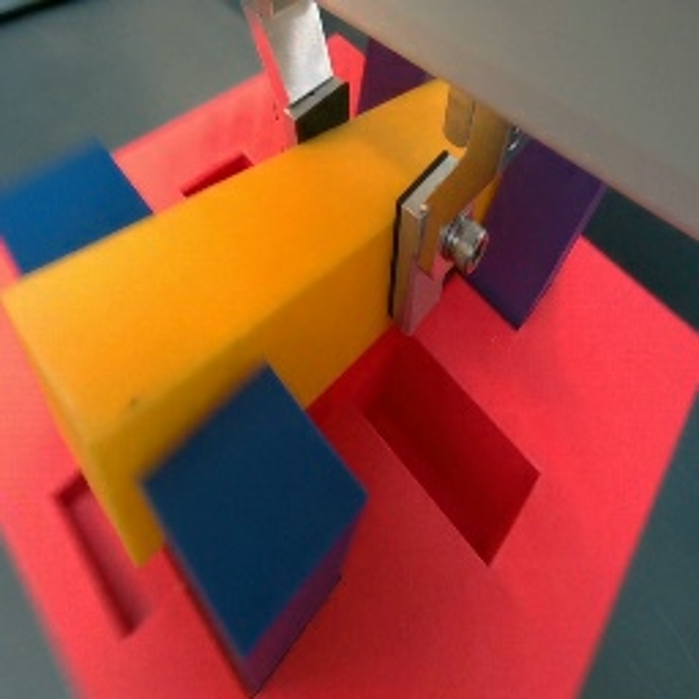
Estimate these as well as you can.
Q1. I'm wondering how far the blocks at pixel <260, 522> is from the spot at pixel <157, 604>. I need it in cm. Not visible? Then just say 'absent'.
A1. About 7.3 centimeters apart.

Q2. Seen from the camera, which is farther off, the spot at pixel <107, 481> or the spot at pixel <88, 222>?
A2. It's the spot at pixel <88, 222>.

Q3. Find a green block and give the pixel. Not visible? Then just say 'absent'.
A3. absent

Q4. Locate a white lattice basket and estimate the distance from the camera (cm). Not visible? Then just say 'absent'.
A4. absent

